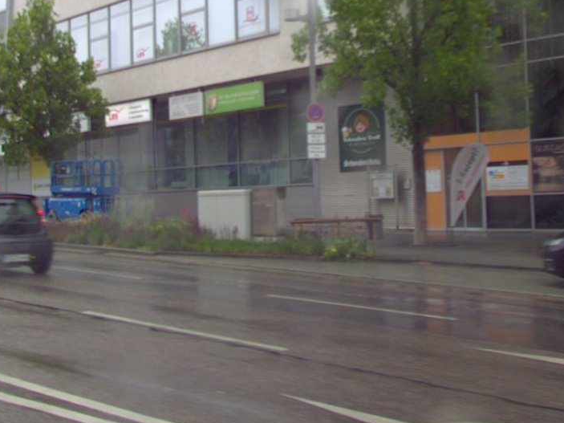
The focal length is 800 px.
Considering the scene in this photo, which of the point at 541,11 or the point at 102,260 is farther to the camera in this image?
the point at 541,11

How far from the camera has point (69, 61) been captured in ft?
103

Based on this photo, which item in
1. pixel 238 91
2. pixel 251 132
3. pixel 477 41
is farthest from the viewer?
pixel 251 132

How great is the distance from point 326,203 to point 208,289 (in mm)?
10150

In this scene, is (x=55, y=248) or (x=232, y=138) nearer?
(x=55, y=248)

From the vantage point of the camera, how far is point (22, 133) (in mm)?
33550

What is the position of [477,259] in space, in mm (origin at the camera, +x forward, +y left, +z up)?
(16979, -3982, -937)

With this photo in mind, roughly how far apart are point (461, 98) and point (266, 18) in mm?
11200

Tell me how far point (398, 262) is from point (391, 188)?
396 inches

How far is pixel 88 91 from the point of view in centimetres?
3101

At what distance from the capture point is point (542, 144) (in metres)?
23.7

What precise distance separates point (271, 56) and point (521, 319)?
1183 cm

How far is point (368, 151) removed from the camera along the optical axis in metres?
27.7

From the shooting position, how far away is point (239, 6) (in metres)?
29.8

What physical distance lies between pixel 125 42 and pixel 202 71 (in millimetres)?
5844

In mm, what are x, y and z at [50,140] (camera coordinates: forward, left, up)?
(31627, 9401, 2786)

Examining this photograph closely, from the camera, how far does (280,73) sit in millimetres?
28280

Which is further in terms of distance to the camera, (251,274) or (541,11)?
(541,11)

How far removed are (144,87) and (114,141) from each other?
18.0 feet

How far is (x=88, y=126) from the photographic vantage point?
1423 inches

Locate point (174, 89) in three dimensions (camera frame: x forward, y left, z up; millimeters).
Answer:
(31792, 4354, 4774)

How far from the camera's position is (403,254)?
1829cm

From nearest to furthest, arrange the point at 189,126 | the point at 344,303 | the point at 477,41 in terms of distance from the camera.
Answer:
the point at 344,303 → the point at 477,41 → the point at 189,126
